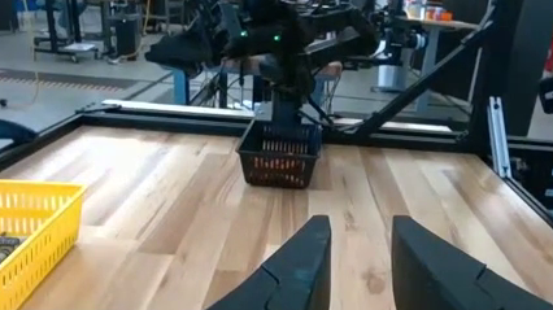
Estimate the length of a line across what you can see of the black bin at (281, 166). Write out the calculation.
Physical size ≈ 10.6 cm
Edges: (237, 151), (318, 158)
Size in the image = √((318 - 237)² + (158 - 151)²) = 81 px
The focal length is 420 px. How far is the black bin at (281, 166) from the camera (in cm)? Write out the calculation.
Depth = focal length × physical size / size in the image = 420 × 10.6 / 81 = 55.0 cm
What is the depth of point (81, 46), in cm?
510.6
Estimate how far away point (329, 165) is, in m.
0.683
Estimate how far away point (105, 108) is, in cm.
78.9
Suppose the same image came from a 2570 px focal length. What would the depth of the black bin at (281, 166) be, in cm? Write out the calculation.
Depth = focal length × physical size / size in the image = 2570 × 10.6 / 81 = 336.3 cm
